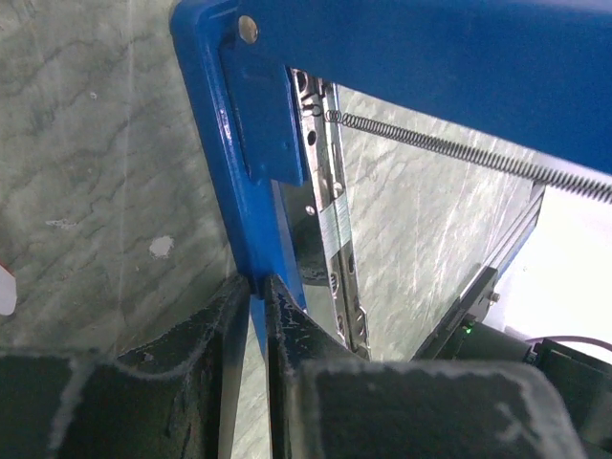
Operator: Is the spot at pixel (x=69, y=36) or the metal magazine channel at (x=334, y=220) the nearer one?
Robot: The spot at pixel (x=69, y=36)
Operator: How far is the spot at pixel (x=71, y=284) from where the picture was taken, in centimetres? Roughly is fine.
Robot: 10 centimeters
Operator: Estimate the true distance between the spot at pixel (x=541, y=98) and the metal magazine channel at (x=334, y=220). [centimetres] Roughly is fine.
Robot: 8 centimeters
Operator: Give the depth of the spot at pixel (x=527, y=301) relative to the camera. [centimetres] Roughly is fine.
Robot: 69 centimeters
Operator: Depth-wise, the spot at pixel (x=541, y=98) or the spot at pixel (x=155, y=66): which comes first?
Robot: The spot at pixel (x=541, y=98)
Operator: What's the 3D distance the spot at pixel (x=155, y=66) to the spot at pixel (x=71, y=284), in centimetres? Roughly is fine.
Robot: 6 centimeters
